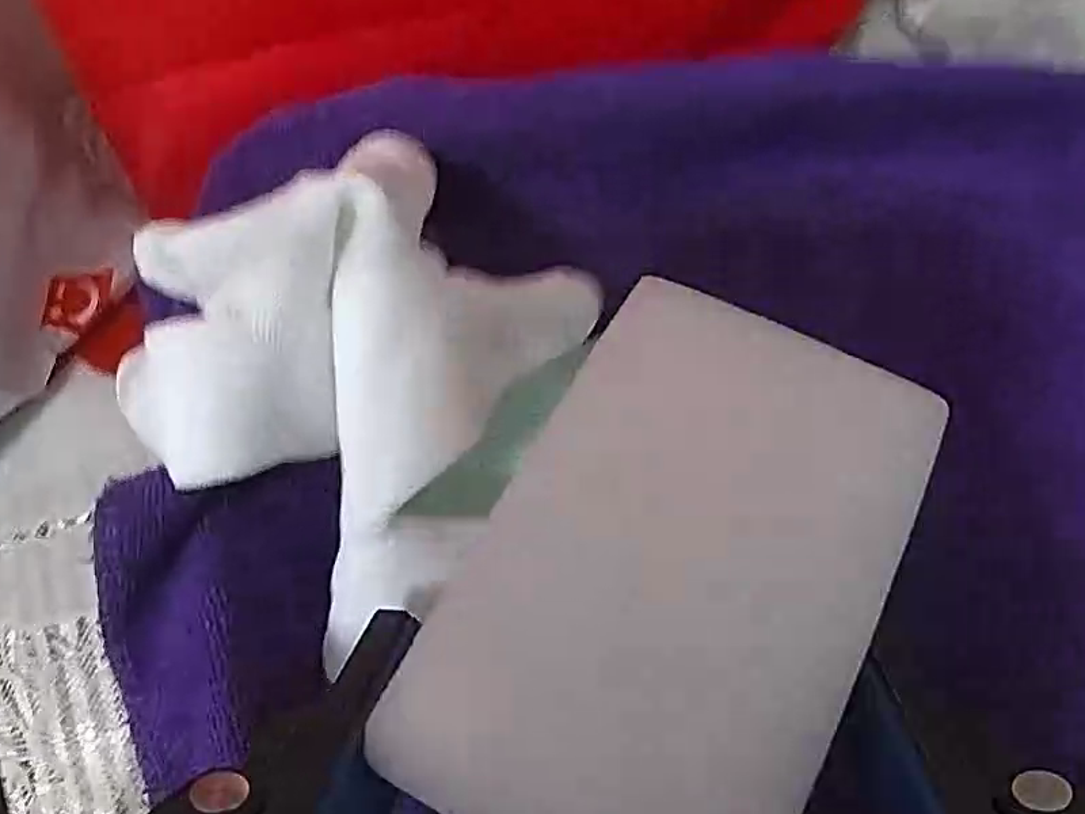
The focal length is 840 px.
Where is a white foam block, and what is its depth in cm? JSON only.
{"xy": [623, 689], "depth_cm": 9.2}
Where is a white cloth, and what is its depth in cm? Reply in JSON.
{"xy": [328, 334], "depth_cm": 11.7}
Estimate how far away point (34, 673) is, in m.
0.149
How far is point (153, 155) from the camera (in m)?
0.187
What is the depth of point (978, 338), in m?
0.207
